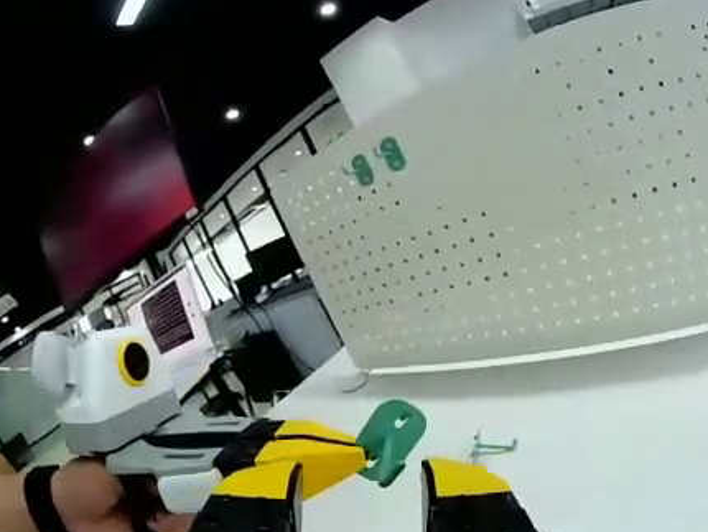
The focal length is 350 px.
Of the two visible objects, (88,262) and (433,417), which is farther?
(88,262)

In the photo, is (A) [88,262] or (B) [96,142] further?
(A) [88,262]

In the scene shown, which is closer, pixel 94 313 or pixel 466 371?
pixel 466 371

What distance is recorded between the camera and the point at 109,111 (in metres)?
2.50

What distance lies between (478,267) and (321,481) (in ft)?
1.12

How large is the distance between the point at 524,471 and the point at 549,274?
0.22m

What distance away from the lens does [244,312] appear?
2797mm

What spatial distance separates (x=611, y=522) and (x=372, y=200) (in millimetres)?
450

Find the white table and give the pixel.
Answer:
(685, 453)

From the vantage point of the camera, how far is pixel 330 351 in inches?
93.62

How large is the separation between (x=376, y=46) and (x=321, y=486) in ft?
10.04

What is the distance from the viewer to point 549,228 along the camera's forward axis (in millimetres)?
343

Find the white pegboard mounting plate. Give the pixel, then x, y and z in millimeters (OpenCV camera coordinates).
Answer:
[570, 190], at (228, -86, 314)

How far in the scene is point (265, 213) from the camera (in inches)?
198.37

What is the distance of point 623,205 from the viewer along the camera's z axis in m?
0.28

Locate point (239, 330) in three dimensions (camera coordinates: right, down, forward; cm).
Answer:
(-101.0, 55.1, 291.5)

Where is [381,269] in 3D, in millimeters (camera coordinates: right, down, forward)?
(39, 5, 504)

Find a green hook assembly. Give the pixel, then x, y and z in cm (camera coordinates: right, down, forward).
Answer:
(394, 440), at (1.8, 7.6, 13.8)

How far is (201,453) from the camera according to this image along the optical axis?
5.36 inches

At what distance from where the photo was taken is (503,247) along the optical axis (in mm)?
385
